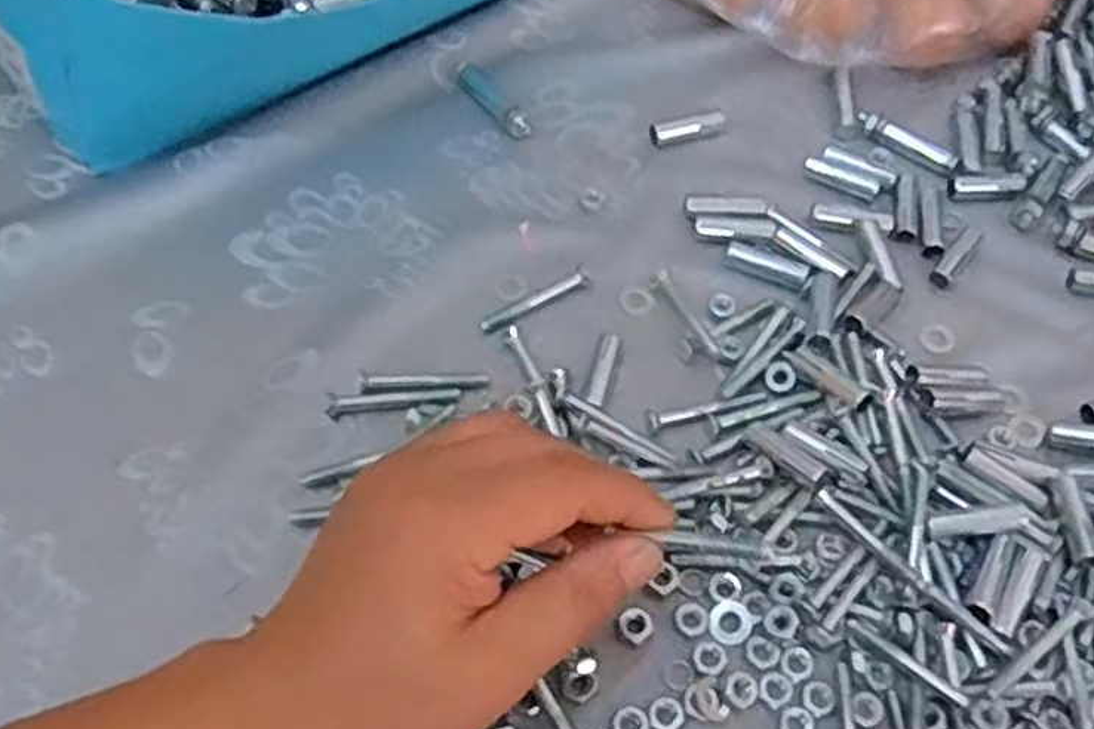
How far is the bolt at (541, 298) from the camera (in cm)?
46.0
